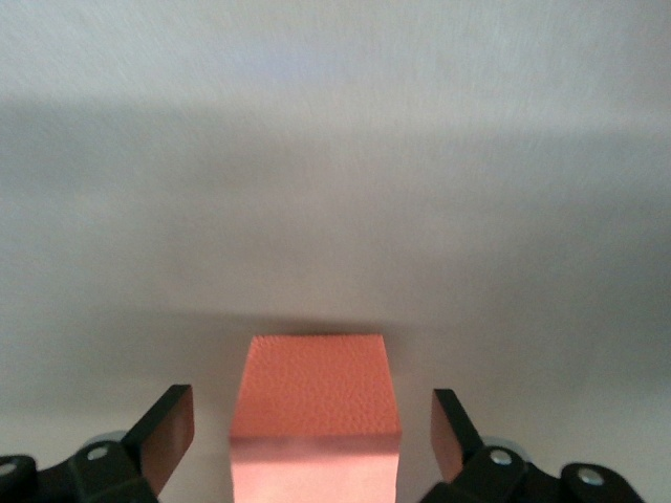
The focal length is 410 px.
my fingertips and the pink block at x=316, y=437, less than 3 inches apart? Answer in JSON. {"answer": true}
